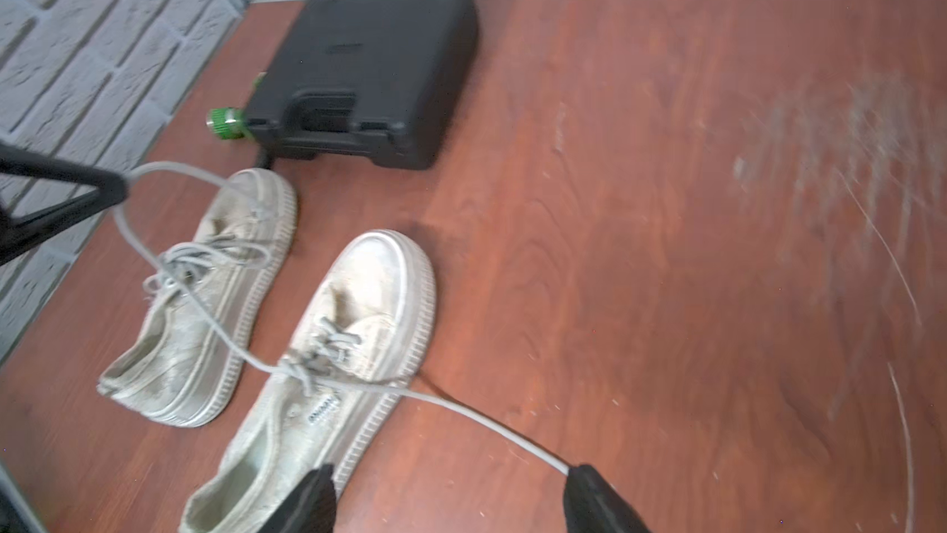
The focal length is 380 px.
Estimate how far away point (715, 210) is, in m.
0.270
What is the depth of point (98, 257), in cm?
51.8
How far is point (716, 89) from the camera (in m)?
0.302
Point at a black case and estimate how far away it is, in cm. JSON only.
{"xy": [361, 85], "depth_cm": 35.6}
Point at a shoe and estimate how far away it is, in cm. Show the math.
Location: (361, 336)
Endpoints: (270, 376), (371, 438)
Apparent size = √((371 − 270)² + (438 − 376)²) = 119 px
True size ≈ 8.5 cm
Distance = focal length × true size / apparent size = 380 × 8.5 / 119 = 27.1 cm
